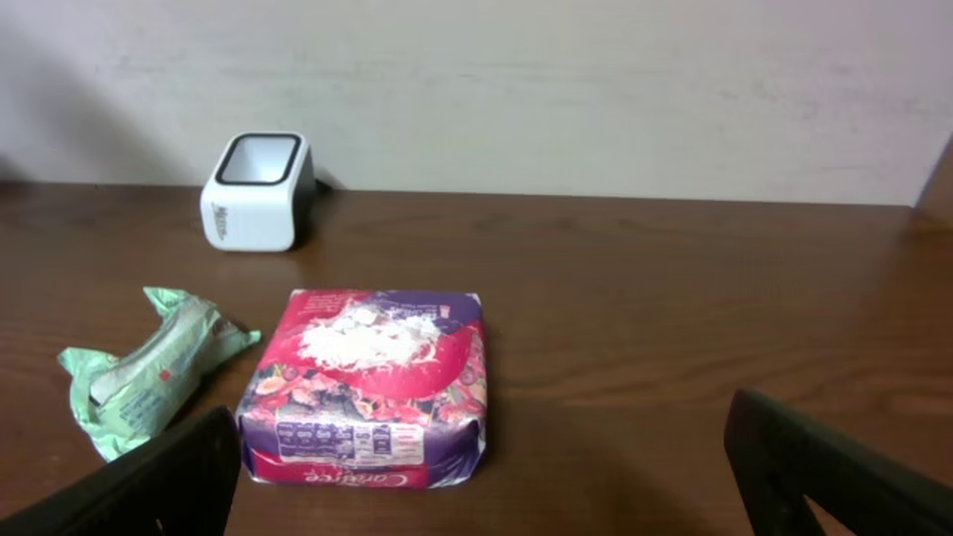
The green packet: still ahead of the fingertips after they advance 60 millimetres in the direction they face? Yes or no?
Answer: Yes.
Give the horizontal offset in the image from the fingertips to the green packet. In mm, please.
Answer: 193 millimetres left.
